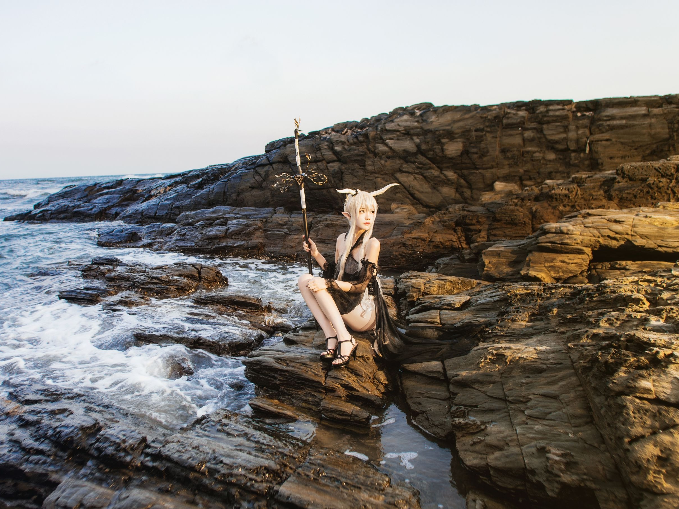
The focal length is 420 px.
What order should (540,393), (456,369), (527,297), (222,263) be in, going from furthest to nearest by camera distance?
(222,263)
(527,297)
(456,369)
(540,393)

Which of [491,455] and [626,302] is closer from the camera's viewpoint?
[491,455]

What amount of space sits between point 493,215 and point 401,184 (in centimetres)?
614

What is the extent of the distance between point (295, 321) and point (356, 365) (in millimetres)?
4200

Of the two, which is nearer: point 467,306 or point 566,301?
point 566,301

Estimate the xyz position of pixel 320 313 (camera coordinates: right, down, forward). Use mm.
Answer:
(-276, 735, 5391)

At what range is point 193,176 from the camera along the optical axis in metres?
29.3

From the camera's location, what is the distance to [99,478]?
3849mm

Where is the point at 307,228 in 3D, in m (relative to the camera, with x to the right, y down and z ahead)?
(-0.45, -0.34, 5.42)

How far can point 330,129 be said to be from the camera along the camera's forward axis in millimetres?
23390

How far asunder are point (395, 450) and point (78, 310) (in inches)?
342

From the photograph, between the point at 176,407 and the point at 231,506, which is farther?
the point at 176,407

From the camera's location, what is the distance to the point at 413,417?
5296 mm

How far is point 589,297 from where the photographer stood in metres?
5.53

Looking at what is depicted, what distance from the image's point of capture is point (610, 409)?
368 centimetres

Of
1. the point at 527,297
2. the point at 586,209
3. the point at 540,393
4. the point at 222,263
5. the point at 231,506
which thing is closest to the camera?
the point at 231,506

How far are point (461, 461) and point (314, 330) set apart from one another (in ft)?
9.46

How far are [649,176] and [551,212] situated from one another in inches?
96.3

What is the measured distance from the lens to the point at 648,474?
3206mm

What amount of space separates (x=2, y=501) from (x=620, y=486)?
5.46 m

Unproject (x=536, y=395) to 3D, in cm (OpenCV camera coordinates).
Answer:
(187, 135, 438)

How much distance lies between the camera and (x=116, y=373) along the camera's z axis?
669cm

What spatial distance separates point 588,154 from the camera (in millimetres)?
19188
